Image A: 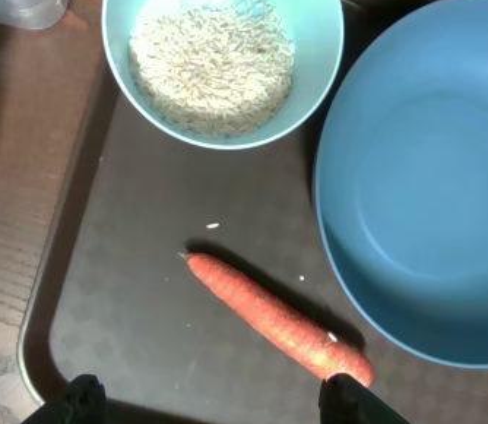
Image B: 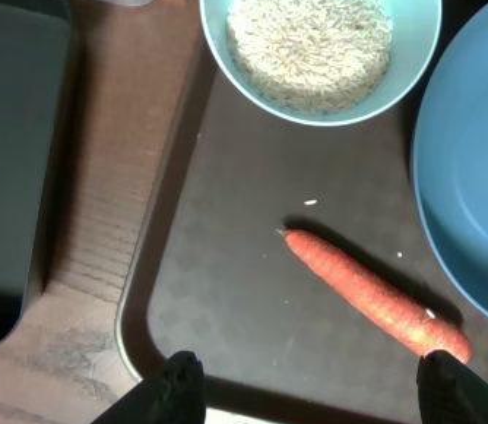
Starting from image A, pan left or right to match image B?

left

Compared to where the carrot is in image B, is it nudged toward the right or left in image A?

left

